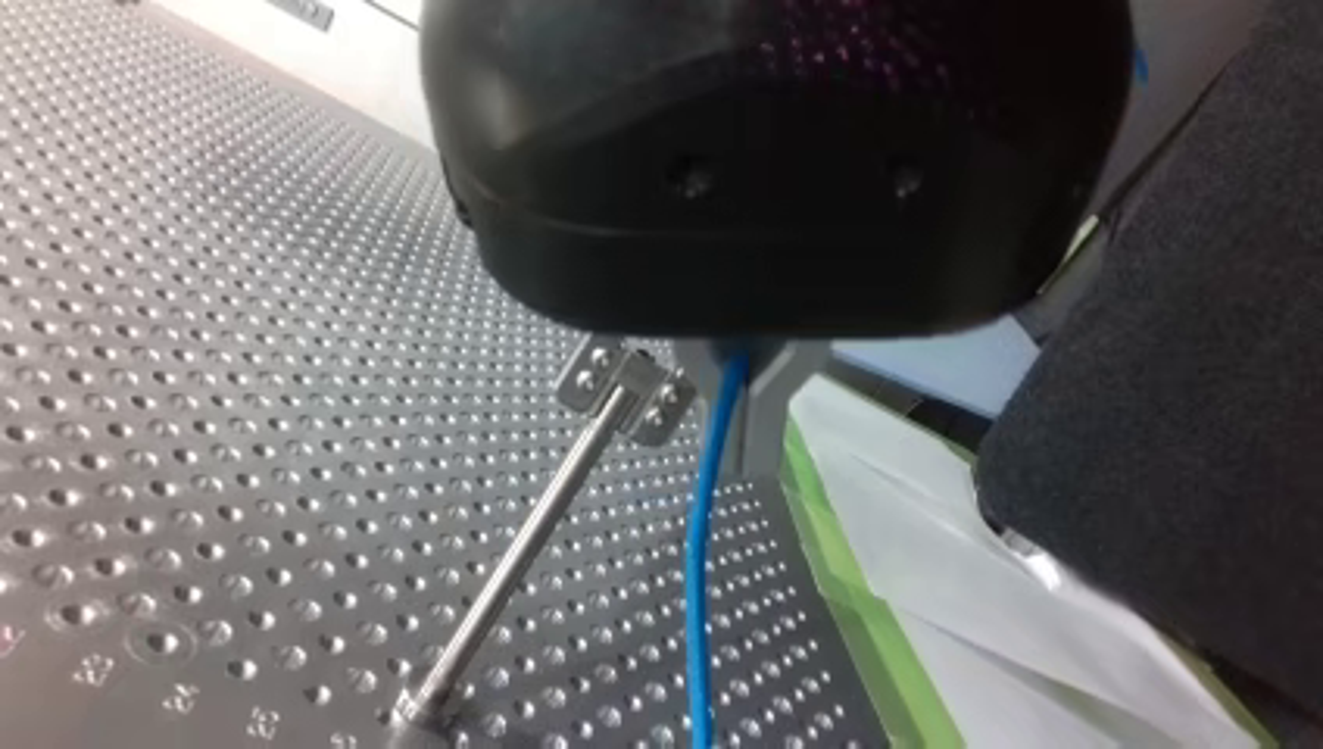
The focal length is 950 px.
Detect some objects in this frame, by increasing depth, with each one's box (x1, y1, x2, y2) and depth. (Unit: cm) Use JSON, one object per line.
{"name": "silver metal rod", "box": [396, 387, 637, 724], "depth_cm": 26.2}
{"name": "white paper sheet", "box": [793, 378, 1254, 746], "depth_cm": 55.7}
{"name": "dark gray fabric chair", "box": [977, 0, 1323, 718], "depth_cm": 79.0}

